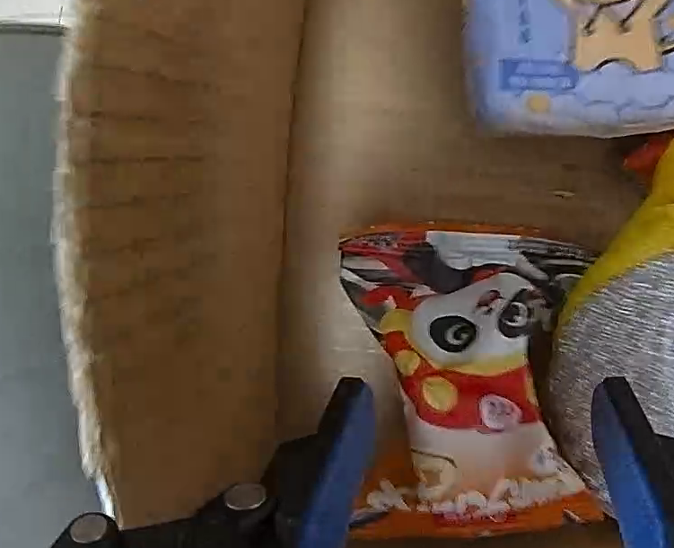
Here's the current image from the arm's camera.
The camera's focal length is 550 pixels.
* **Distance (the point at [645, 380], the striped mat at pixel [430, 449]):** No striped mat in this image.
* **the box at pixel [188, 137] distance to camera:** 0.112 meters.
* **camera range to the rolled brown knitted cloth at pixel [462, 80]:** Not in this picture.
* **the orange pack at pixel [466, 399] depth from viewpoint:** 0.136 meters.
